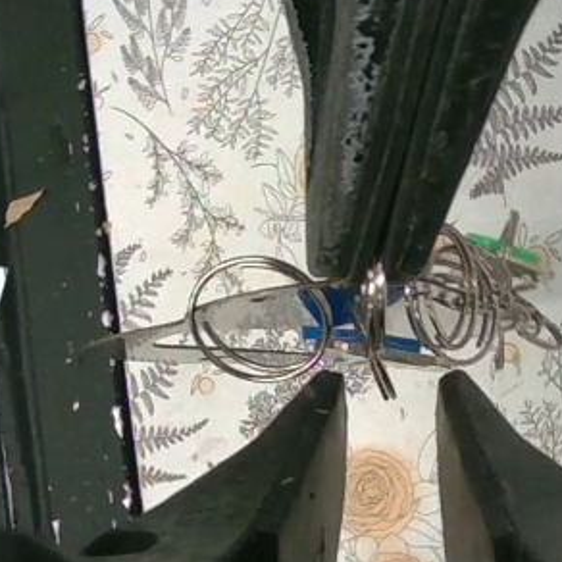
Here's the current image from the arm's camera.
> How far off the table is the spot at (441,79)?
0.280 metres.
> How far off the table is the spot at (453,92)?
0.279 metres.
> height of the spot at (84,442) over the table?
0.000 metres.
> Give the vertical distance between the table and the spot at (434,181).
0.272 metres.
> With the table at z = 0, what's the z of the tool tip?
0.227 metres.
